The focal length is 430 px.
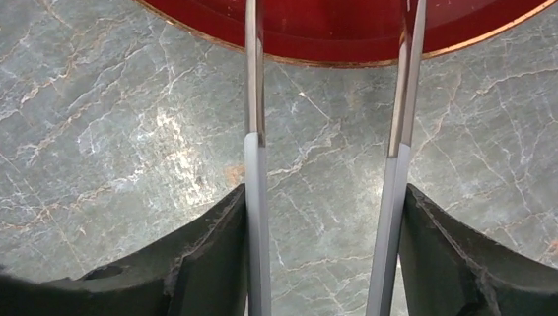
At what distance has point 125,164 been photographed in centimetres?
23.4

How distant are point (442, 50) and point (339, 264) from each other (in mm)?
128

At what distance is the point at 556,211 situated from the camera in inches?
8.39

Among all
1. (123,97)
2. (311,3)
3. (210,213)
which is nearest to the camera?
(210,213)

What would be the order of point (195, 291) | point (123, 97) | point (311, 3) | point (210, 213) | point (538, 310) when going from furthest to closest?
point (123, 97) > point (311, 3) > point (210, 213) > point (195, 291) > point (538, 310)

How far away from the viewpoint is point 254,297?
0.129 metres

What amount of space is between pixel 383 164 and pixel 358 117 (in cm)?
2.8

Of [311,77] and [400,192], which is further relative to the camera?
[311,77]

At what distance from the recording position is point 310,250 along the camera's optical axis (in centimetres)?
23.6

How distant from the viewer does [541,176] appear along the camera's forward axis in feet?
0.684

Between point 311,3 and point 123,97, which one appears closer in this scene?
point 311,3

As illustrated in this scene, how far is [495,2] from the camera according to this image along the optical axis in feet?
0.598

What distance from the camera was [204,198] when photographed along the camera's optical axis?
234 mm

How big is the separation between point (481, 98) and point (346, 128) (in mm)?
69

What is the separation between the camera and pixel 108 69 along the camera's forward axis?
220 mm

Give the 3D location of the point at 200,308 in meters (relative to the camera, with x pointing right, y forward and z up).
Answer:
(-0.015, 0.086, -0.029)

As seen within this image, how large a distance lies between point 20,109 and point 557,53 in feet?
0.887

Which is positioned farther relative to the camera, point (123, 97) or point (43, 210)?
point (43, 210)

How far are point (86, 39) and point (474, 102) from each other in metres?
0.194

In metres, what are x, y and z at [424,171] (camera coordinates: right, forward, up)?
(0.076, 0.216, -0.007)

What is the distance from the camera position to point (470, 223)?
22.1 cm

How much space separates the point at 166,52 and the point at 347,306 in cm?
16.9

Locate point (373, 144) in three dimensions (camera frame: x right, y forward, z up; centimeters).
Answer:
(4.9, 21.5, 0.7)
